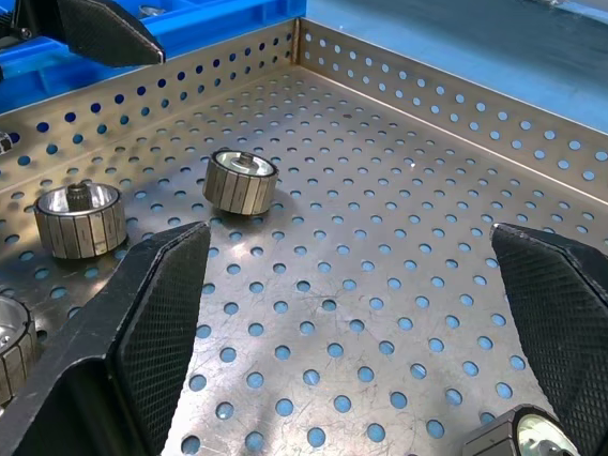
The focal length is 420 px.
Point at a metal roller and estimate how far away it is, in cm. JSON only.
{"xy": [1, 330], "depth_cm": 15.2}
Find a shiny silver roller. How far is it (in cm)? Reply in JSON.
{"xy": [239, 185], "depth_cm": 20.3}
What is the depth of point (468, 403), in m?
0.161
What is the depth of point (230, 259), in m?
0.204
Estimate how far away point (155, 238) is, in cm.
8.6
